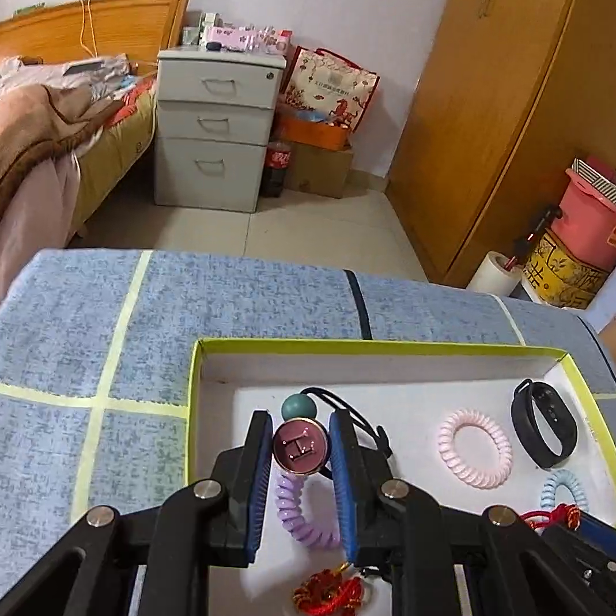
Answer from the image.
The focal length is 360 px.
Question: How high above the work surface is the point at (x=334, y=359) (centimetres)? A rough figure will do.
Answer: Approx. 2 centimetres

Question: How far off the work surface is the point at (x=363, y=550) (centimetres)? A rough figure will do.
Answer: Approx. 9 centimetres

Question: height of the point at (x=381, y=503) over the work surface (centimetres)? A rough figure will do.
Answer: Approx. 9 centimetres

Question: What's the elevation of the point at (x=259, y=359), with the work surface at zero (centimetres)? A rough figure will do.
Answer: Approx. 2 centimetres

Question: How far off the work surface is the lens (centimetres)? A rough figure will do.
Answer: Approx. 16 centimetres

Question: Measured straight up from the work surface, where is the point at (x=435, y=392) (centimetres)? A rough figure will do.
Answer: Approx. 0 centimetres

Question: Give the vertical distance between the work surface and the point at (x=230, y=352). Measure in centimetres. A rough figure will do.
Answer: Approx. 2 centimetres

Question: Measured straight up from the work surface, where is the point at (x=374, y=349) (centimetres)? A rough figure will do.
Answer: Approx. 3 centimetres

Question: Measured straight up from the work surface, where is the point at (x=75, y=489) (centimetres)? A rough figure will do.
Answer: Approx. 0 centimetres

